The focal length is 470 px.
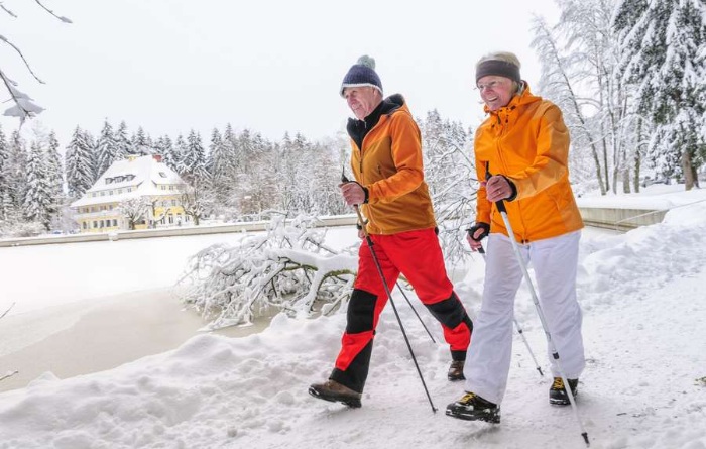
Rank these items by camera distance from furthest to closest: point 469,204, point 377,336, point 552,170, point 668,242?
point 469,204, point 668,242, point 377,336, point 552,170

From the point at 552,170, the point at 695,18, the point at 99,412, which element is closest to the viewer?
the point at 552,170

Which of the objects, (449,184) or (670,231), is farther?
(449,184)

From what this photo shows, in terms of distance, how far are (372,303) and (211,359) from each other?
124cm

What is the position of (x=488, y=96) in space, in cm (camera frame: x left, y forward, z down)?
(-69, 240, -66)

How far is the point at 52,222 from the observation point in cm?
5453

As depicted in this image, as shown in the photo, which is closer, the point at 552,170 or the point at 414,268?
the point at 552,170

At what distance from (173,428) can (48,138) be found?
67.8 m

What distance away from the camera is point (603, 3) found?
2402cm

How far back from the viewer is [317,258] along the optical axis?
7145 millimetres

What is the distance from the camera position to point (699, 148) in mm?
16578

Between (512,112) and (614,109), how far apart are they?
26325 mm

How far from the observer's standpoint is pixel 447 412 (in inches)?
90.1

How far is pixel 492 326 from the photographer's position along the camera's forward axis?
2400mm

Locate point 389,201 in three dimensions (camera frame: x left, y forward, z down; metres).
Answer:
(-0.22, 2.84, -0.14)

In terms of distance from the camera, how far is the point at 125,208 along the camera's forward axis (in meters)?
51.2

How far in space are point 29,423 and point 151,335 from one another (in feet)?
19.4

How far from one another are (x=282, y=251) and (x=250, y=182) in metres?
44.7

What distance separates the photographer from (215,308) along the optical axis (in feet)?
31.4

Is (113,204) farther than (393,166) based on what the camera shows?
Yes

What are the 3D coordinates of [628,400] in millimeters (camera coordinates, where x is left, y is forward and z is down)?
(-1388, 2363, 883)

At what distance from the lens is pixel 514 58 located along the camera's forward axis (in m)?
2.38

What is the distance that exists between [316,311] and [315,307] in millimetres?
433
